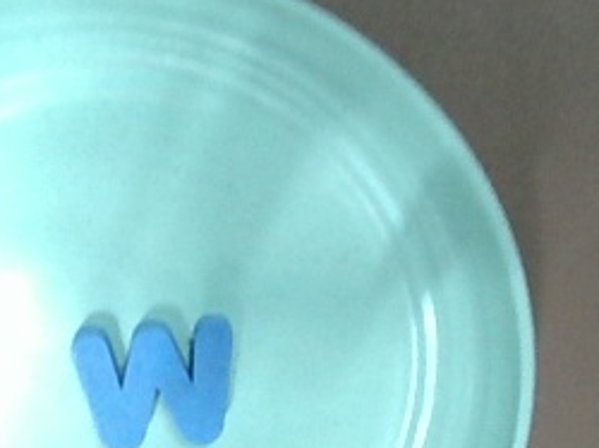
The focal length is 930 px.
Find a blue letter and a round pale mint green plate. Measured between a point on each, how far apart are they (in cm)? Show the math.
Blue letter: at (192, 384), depth ≈ 22.6 cm
Round pale mint green plate: at (49, 140), depth ≈ 21.2 cm
Difference in the image plane ≈ 6.5 cm
Depth difference = 22.6 - 21.2 = 1.4 cm
Total distance = sqrt(difference in the image plane^2 + depth difference^2) = sqrt(6.5^2 + 1.4^2) = 6.6 cm
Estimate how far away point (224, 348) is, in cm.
22.4
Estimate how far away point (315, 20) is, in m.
0.19
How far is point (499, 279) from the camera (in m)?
0.21
